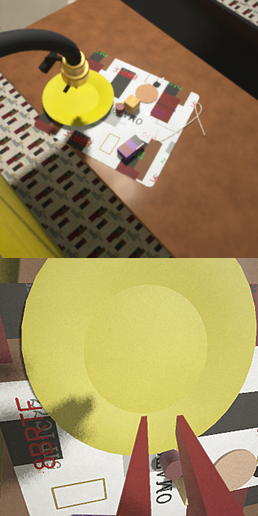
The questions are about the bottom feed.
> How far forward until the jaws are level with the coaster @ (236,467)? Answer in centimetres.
Around 10.7 cm forward.
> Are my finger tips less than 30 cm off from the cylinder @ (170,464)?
Yep
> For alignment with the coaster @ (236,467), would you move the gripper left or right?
Right for the coaster @ (236,467).
